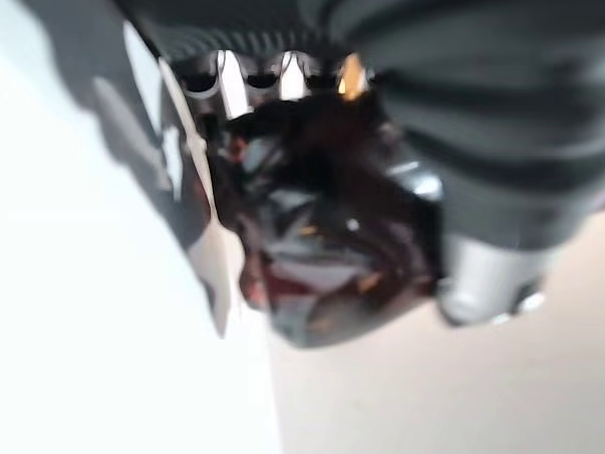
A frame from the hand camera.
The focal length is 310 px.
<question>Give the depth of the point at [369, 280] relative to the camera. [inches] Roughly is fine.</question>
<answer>3in or so.</answer>
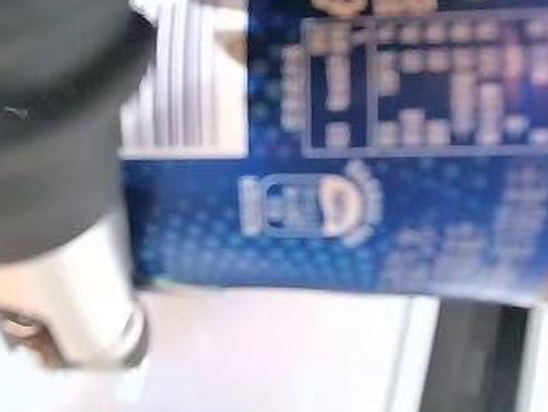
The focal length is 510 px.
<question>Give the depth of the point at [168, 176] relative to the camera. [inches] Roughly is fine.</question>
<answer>3in or so.</answer>
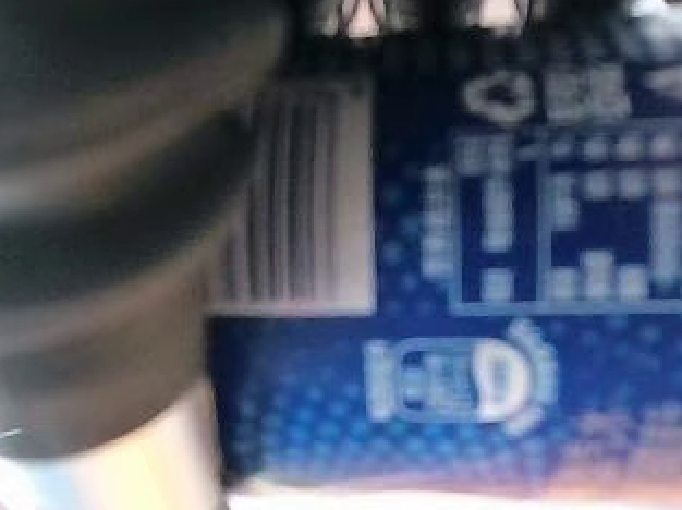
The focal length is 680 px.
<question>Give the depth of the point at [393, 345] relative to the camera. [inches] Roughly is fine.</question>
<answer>3in or so.</answer>
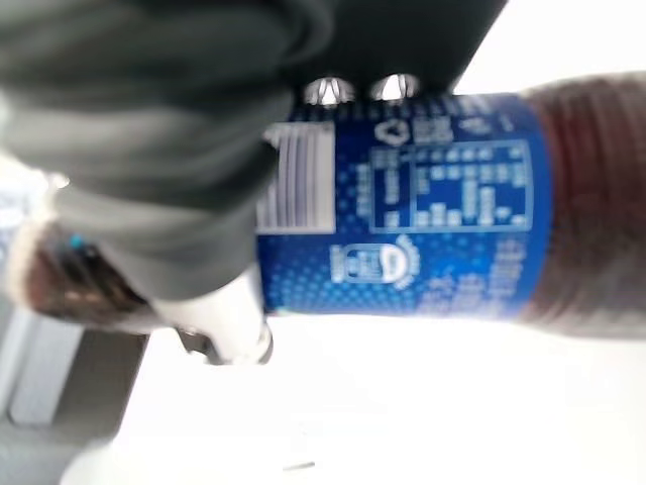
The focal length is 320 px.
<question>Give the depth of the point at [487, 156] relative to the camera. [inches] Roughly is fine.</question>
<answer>3in or so.</answer>
